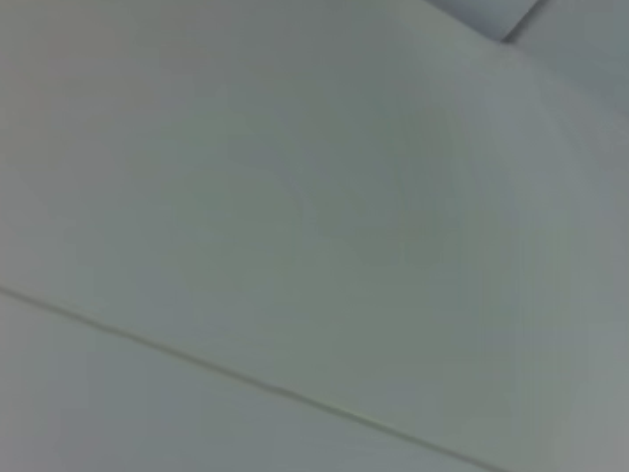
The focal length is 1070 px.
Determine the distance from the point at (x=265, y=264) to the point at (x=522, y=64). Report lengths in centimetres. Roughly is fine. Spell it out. Sixty-one centimetres
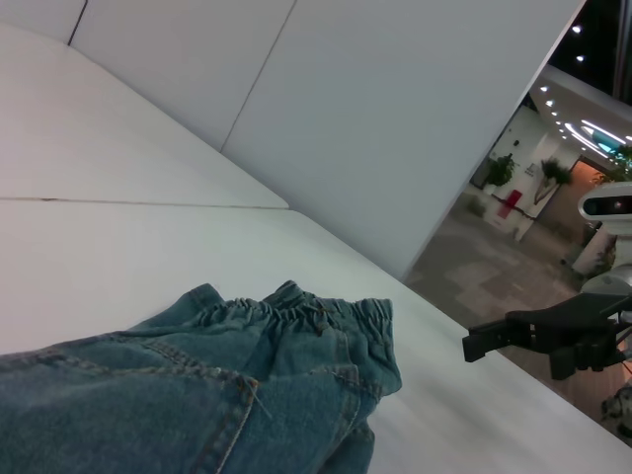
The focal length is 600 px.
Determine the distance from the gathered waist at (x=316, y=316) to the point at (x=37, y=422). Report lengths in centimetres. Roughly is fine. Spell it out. Twenty-two centimetres
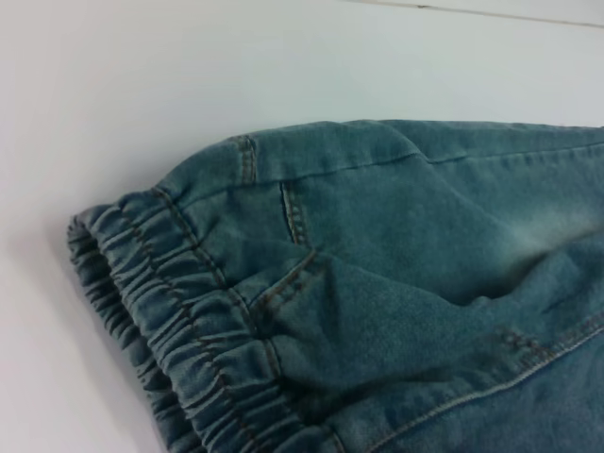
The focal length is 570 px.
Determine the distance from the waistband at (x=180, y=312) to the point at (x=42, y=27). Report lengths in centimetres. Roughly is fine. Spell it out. Nineteen centimetres
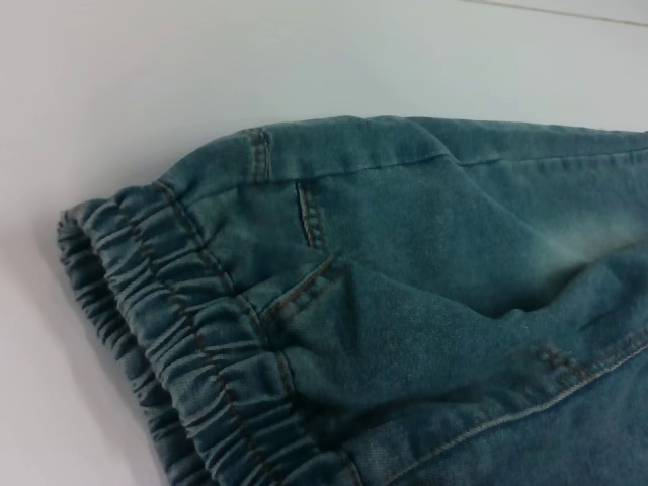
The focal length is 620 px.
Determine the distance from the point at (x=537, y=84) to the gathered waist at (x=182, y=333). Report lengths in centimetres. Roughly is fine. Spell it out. Forty centimetres
